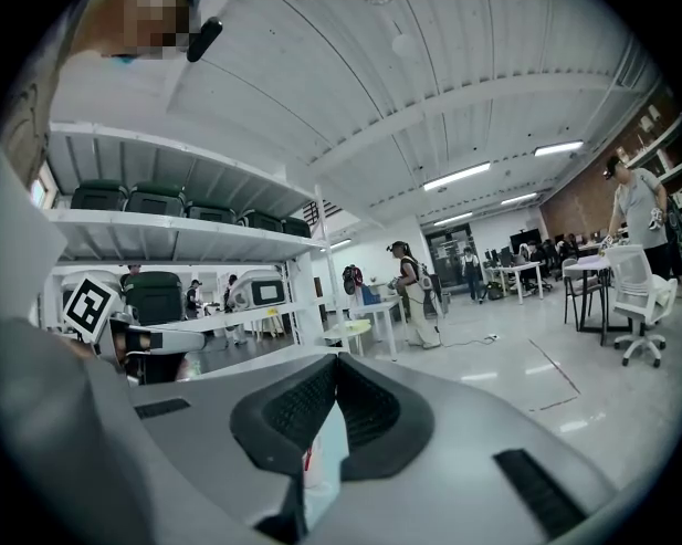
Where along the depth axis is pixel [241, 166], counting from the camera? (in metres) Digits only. 0.81
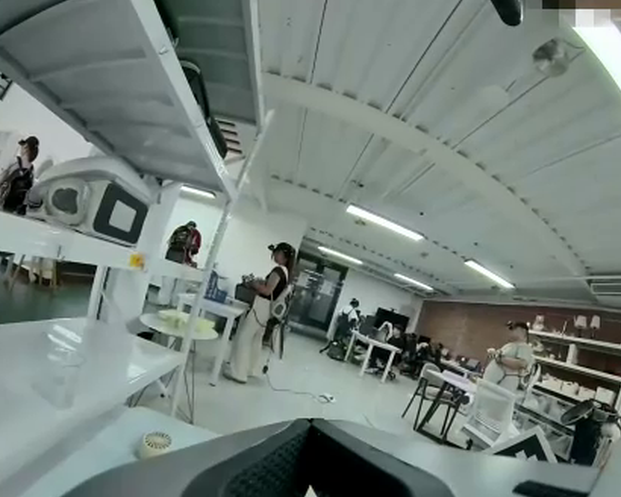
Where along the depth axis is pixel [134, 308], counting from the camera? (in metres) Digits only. 1.11
